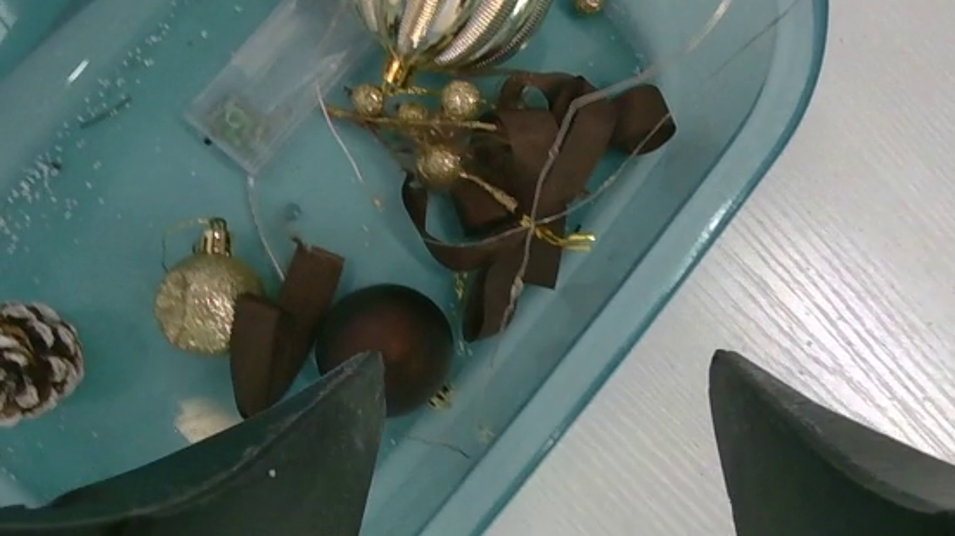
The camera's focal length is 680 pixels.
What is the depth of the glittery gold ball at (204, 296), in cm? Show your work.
Real size ≈ 3.9 cm
Edges: (176, 346), (231, 250)
Size in pixels = √((231 − 176)² + (346 − 250)²) = 111 px
Depth = focal length × real size ÷ size in pixels = 680 × 3.9 ÷ 111 = 23.9 cm
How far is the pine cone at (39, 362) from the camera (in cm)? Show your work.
Real size ≈ 4.0 cm
Edges: (39, 305), (39, 415)
Size in pixels = 415 − 305 = 110 px
Depth = focal length × real size ÷ size in pixels = 680 × 4.0 ÷ 110 = 24.7 cm
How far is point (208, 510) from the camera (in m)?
0.07
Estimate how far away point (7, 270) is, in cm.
26.2
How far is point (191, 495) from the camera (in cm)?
7.3
